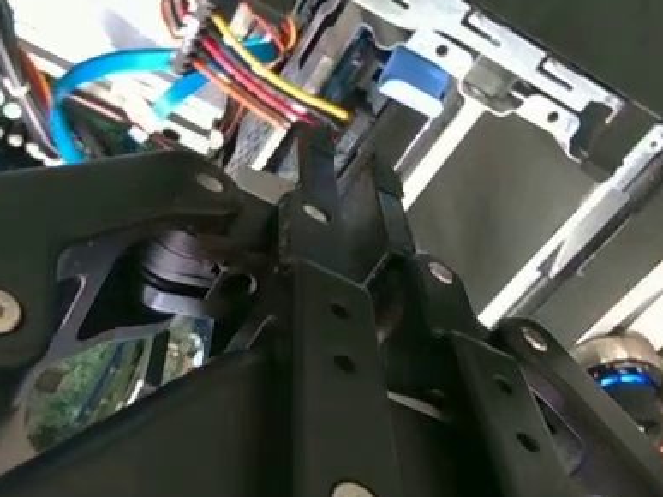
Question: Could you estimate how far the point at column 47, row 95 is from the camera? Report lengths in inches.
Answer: 10.2

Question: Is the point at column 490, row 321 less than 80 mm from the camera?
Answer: no

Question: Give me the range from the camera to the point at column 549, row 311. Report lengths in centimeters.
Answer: 19.8

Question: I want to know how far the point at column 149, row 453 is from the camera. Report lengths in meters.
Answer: 0.067

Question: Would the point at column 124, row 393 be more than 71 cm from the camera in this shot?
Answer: no

